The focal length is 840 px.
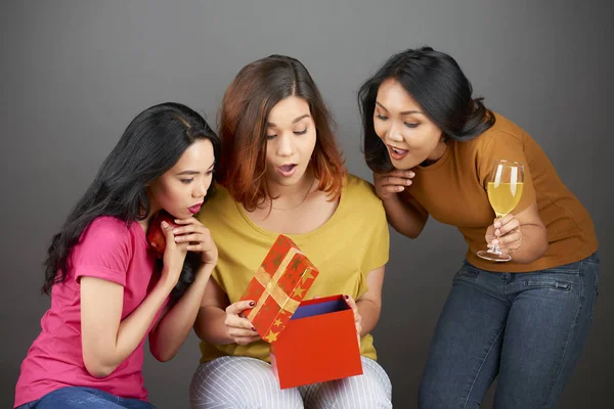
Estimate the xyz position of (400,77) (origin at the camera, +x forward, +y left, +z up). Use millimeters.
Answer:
(2584, -286, 390)

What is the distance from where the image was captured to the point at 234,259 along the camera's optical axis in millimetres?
2631

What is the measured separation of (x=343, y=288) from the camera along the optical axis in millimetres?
2699

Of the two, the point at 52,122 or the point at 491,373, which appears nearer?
the point at 491,373

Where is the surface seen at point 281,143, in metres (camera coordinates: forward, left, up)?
(2.50, 0.07, 0.18)

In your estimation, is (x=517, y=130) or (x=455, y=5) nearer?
(x=517, y=130)

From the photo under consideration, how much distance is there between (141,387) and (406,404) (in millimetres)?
1671

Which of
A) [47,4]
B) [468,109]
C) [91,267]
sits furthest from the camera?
[47,4]

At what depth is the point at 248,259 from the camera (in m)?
2.63

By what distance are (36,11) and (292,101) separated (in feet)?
5.04

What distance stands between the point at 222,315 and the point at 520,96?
1852mm

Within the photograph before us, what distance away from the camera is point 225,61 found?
11.9ft

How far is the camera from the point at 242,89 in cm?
254

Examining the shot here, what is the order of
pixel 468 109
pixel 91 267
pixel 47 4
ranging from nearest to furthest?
pixel 91 267 → pixel 468 109 → pixel 47 4

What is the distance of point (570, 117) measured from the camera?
12.3 ft

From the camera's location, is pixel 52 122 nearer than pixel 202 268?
No

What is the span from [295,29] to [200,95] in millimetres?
503

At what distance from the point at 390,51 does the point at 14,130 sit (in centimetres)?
165

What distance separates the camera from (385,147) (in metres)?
2.80

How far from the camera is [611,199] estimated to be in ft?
12.4

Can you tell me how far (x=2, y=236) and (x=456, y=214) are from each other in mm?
2039

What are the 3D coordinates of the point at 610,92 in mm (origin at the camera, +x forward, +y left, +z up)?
(3707, -1331, 492)

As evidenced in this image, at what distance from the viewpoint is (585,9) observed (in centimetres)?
366
